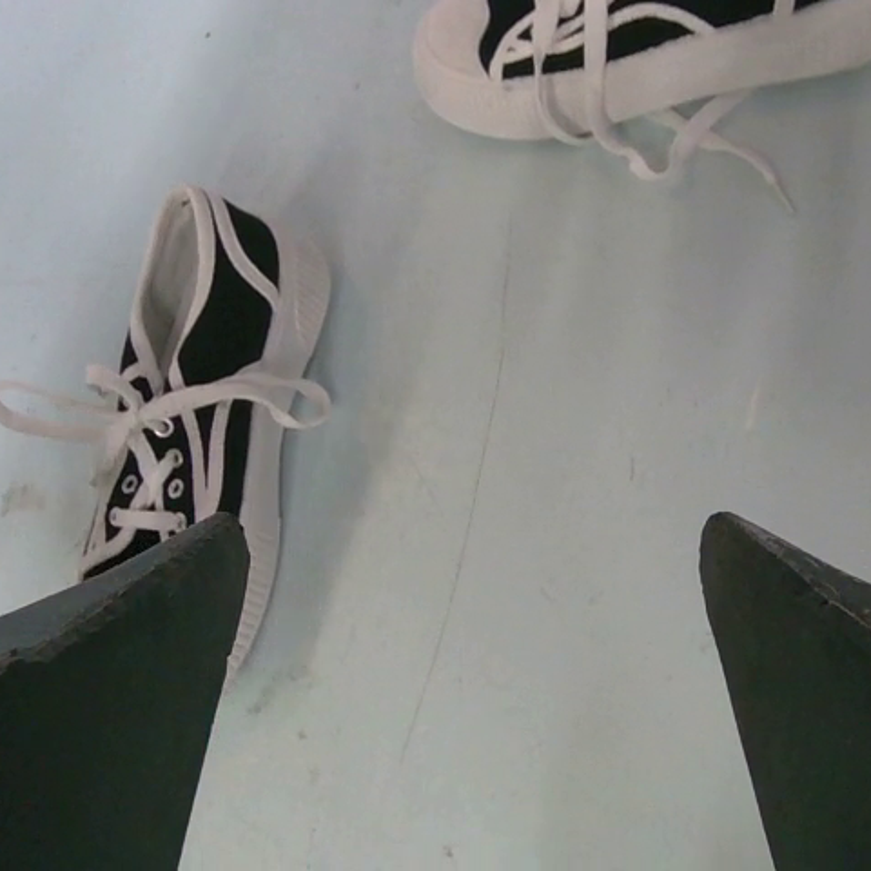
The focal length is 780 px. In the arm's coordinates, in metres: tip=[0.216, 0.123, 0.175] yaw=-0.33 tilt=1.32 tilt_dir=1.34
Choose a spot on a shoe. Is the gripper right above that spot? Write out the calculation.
Shoe: at (191, 421)
Going straight down, the gripper lands at: (637, 657)
Gap right in the image ≈ -0.175 m
Gap up in the image ≈ 0.100 m
Image right, in the arm's axes = (cos(yaw), sin(yaw)) = (cos(-0.33), sin(-0.33)) = (0.946, -0.324)
Image up, in the arm's axes = (-sin(yaw), cos(yaw)) = (0.324, 0.946)
Move = gap right × image right + gap up × image up = -0.175 × (0.946, -0.324) + 0.100 × (0.324, 0.946) = (-0.133, 0.151) m
Goal = tip + move = (0.216, 0.123) + (-0.133, 0.151) = (0.083, 0.274) m
Distance to move = √((-0.133)² + 0.151²) = 0.201 m
Lined up (within 0.02 m)? 0.201 ≥ 0.02, so no
